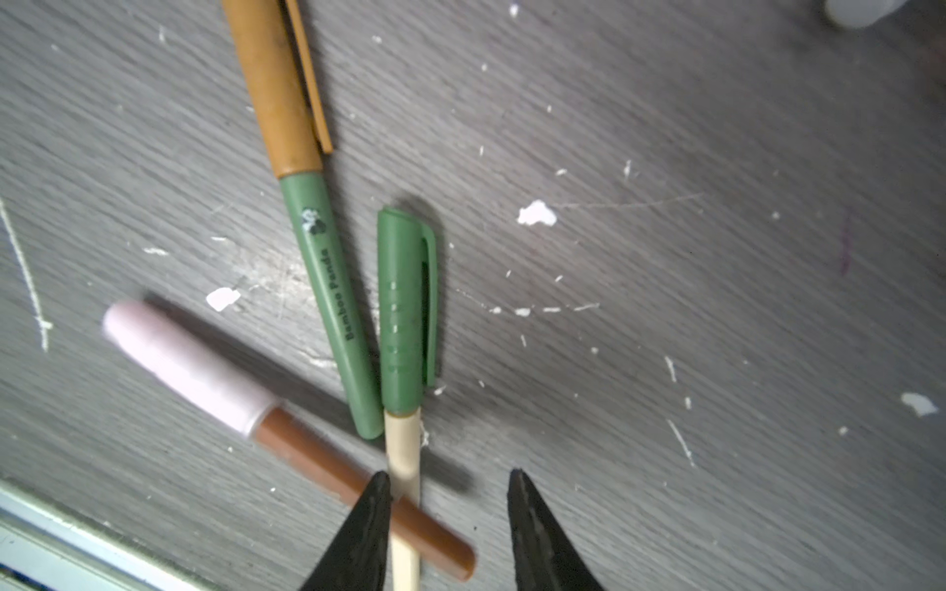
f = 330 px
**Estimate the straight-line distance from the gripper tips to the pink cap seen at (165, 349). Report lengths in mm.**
99

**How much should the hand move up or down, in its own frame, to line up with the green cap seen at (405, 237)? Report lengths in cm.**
up: 6.0

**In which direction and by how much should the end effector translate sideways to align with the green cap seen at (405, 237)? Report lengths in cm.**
left: 1.2

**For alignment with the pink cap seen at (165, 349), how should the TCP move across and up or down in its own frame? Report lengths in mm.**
left: 91; up: 26

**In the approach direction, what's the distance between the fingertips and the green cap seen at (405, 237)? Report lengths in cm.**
2.8

